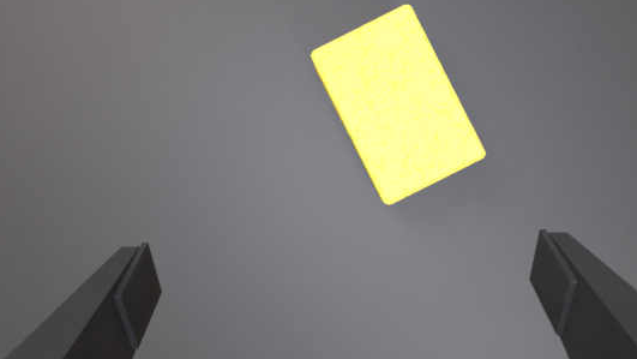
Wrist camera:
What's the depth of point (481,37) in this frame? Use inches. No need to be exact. ~11 in
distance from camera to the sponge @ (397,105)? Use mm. ~245 mm
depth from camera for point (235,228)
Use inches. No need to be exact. ~11 in
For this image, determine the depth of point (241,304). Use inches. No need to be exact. ~11 in
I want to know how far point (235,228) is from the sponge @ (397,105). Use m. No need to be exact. ~0.12 m
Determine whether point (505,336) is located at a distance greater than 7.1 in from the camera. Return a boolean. true
